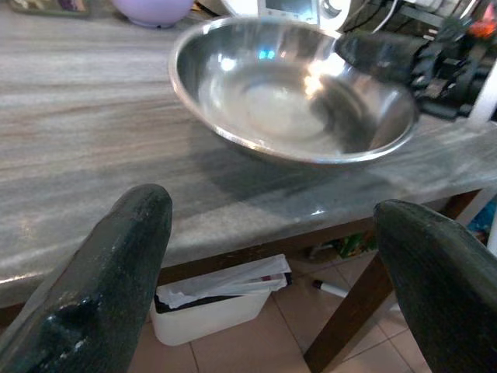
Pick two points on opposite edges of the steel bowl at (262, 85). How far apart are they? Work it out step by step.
Actual span ≈ 15.6 cm
Edge pixels: (169, 67), (418, 115)
Span in the image = √((418 − 169)² + (115 − 67)²) = 254 px
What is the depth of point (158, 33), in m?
0.39
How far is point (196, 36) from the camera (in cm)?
21.3
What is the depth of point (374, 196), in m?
0.21
